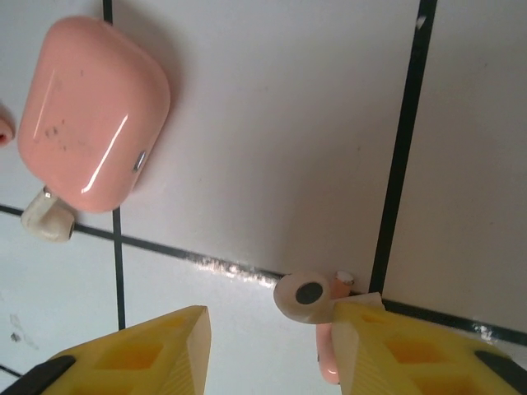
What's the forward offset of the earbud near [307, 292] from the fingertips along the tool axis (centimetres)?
I'd say 0.9cm.
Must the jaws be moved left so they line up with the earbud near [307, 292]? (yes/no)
no
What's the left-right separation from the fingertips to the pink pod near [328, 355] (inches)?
Looks like 0.8in to the right.
